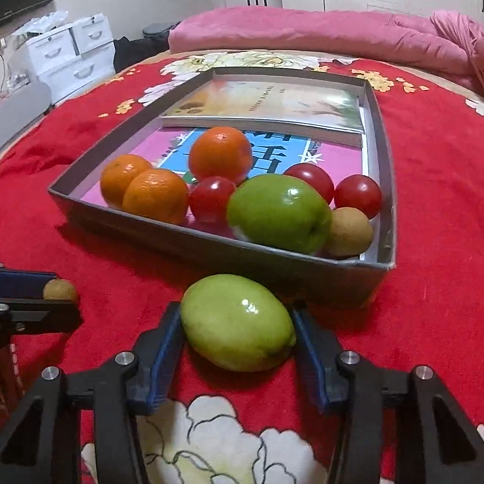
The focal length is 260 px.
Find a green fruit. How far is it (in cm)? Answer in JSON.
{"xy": [235, 323], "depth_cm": 9.2}
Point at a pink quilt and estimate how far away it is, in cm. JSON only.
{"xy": [339, 34], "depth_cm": 47.2}
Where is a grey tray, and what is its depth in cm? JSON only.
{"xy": [294, 275], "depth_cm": 11.0}
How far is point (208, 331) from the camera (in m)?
0.09
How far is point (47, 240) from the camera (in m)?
0.17
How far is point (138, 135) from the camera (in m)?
0.24
